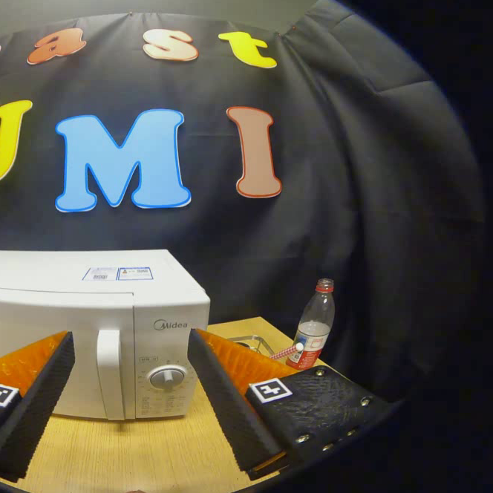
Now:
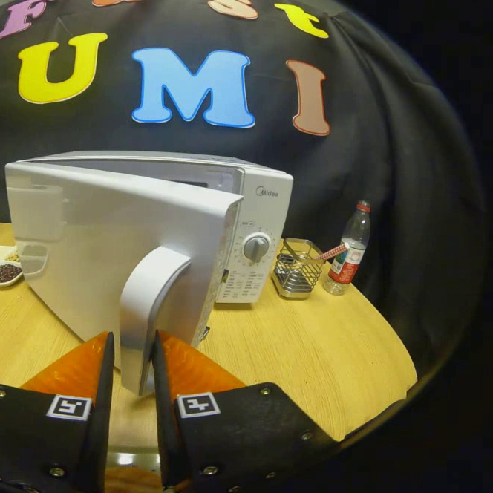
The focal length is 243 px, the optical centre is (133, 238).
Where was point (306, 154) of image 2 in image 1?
[256, 222]
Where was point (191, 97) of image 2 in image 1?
[118, 176]
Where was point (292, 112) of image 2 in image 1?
[235, 175]
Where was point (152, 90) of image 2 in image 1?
[75, 172]
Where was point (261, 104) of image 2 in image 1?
[198, 172]
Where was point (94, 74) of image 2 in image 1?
[16, 154]
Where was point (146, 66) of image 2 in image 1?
[69, 141]
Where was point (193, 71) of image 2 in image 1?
[119, 142]
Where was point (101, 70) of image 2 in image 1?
[24, 147]
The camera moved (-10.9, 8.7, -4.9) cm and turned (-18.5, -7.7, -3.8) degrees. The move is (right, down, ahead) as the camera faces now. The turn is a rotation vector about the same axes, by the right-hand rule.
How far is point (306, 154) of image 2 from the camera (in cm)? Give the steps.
Match in image 1: (256, 222)
Lens distortion: too large to triangulate
Depth ~ 53.4 cm
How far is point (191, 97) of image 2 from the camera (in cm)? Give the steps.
Match in image 1: (118, 176)
Lens distortion: too large to triangulate
Depth ~ 55.3 cm
